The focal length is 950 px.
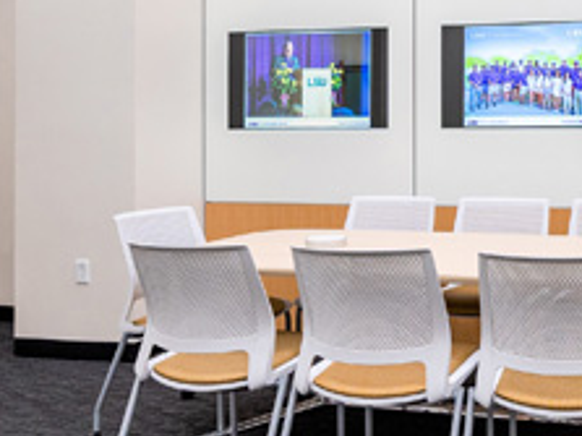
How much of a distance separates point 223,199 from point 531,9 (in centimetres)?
232

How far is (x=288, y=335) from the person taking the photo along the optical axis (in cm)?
381

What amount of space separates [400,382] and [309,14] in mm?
3409

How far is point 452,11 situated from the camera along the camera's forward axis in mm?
5564

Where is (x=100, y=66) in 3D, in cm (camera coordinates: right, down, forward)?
(-110, -90, 573)

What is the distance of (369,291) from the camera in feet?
9.65

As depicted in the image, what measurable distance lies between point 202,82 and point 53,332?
1781 millimetres

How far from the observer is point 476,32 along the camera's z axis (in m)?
5.51

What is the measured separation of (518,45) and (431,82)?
1.87ft

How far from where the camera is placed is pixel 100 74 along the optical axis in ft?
18.8

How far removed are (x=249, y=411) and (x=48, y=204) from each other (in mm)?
2123

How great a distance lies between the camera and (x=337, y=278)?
2.97m

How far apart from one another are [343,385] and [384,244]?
108cm

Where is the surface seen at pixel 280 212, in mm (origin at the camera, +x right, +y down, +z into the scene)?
(-51, -39, 6081)

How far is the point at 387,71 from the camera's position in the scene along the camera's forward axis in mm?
5753

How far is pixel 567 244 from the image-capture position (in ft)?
12.9

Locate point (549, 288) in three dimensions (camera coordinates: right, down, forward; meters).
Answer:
(0.75, 0.20, 2.68)

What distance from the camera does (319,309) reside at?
3.06 m
